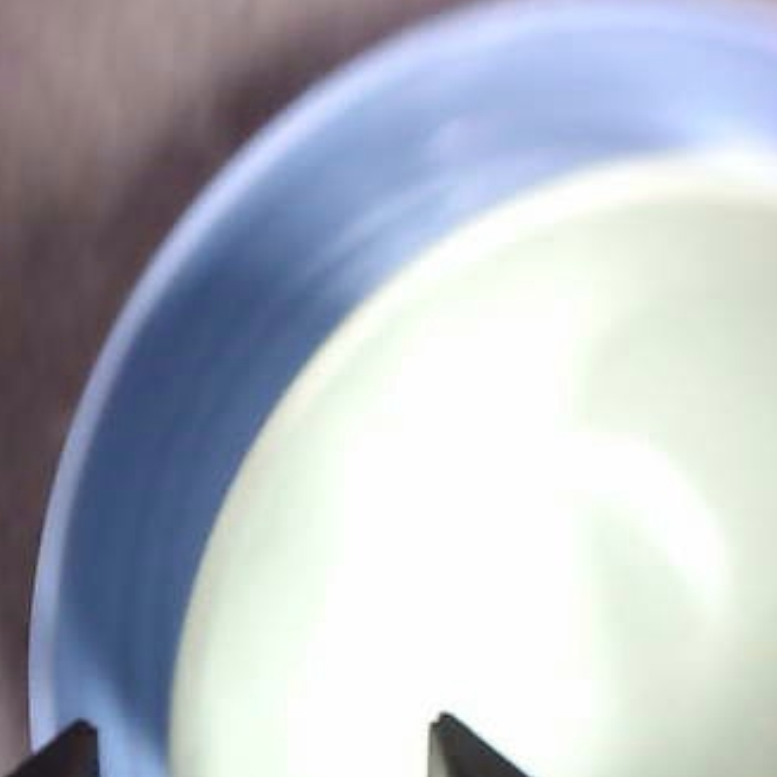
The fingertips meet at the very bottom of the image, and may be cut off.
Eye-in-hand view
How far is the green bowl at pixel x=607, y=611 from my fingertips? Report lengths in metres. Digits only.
0.091
